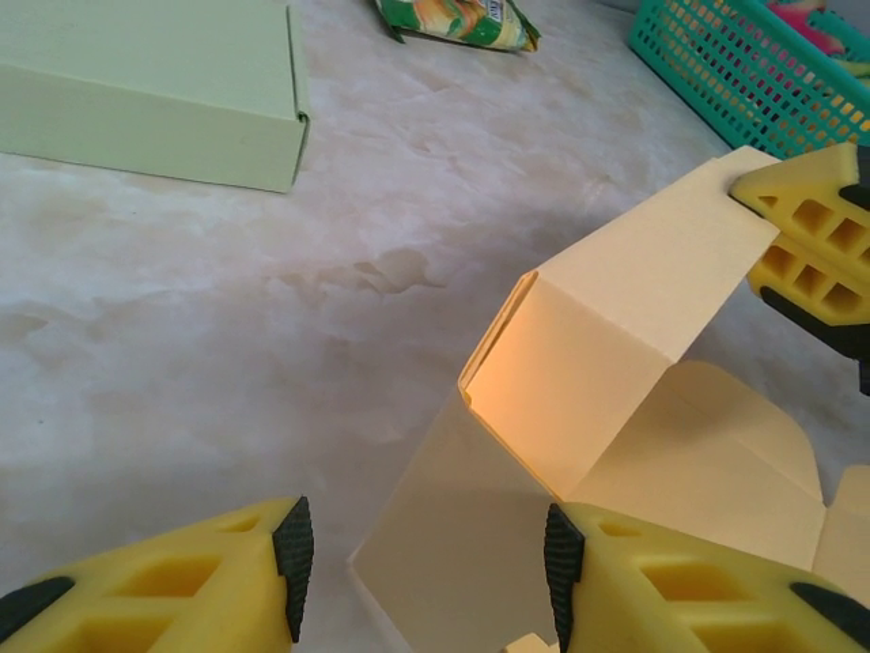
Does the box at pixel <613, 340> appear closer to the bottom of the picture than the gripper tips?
no
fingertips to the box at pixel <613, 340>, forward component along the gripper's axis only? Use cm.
3.7 cm
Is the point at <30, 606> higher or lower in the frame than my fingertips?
lower
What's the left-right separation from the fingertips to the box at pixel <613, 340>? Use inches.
1.6 in right
